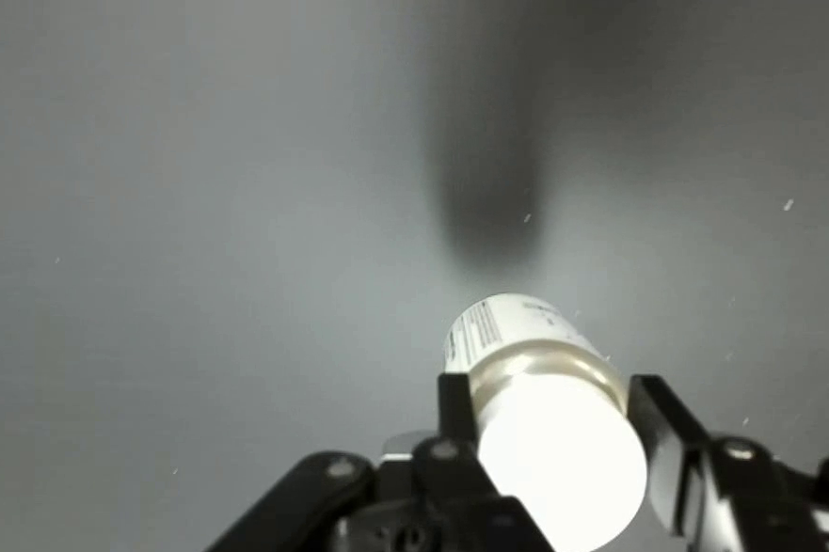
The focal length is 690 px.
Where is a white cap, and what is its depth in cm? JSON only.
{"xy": [562, 449], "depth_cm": 15.2}
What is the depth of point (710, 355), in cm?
35.7
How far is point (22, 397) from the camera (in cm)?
38.2
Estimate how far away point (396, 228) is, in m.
0.34
